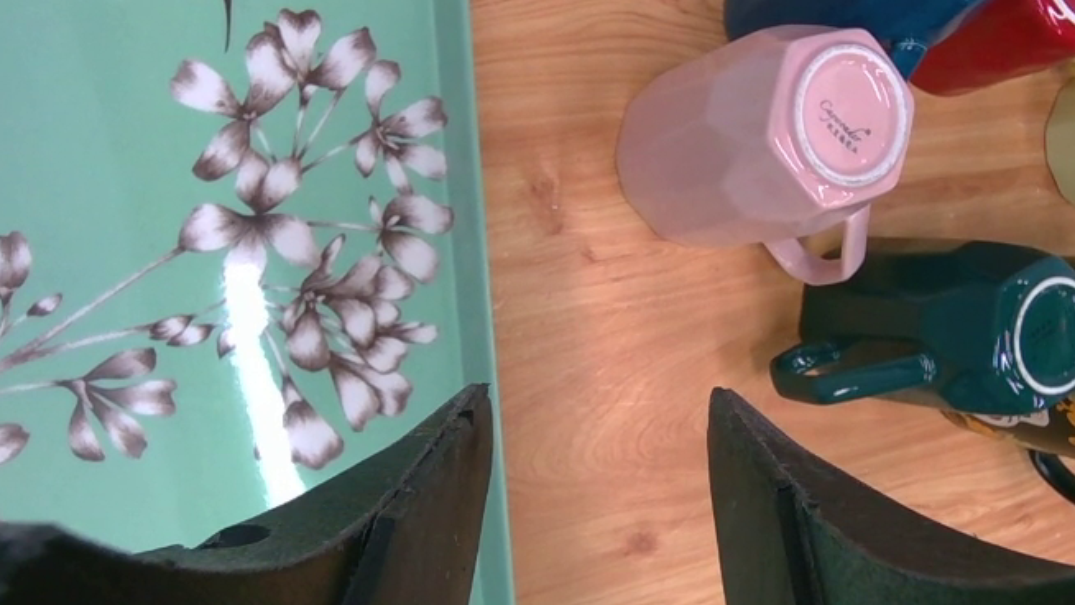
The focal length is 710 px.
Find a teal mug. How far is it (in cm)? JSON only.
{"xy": [957, 329], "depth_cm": 27.7}
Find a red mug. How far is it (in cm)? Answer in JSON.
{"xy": [1064, 12], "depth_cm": 30.4}
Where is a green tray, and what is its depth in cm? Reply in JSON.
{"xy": [168, 354], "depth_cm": 26.5}
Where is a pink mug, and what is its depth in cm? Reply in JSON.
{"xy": [768, 129], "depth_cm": 23.2}
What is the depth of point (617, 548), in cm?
34.1
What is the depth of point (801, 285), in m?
0.368
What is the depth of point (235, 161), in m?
0.269
